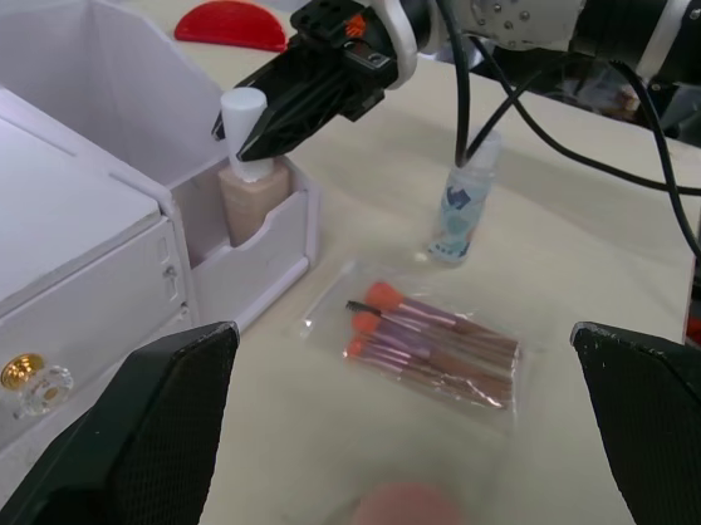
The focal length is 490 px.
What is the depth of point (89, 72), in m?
0.328
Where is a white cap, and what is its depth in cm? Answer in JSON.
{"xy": [244, 106], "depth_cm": 25.9}
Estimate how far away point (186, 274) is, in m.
0.224
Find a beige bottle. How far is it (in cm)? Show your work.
Pixel: (255, 187)
Edge pixels: (221, 170), (278, 160)
Apparent span = sqrt((278 - 221)^2 + (170 - 160)^2) = 58 px
Real span ≈ 3.4 cm
Distance = focal length * real span / apparent span = 490 * 3.4 / 58 = 28.7 cm
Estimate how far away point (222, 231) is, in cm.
33.6
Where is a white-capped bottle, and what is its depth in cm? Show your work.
Pixel: (467, 187)
Edge pixels: (445, 188), (485, 202)
Apparent span = sqrt((485 - 445)^2 + (202 - 188)^2) = 42 px
Real span ≈ 3.0 cm
Distance = focal length * real span / apparent span = 490 * 3.0 / 42 = 35.0 cm
